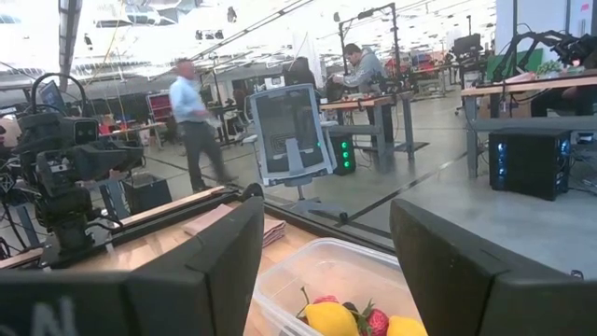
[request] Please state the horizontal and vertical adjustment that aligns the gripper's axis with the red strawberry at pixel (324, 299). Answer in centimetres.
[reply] It's 1.9 cm right and 20.1 cm down in the gripper's frame.
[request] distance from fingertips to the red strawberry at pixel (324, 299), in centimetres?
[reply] It's 26.3 cm.
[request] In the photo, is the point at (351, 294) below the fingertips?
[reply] Yes.
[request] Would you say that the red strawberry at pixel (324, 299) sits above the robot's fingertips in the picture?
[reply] No.
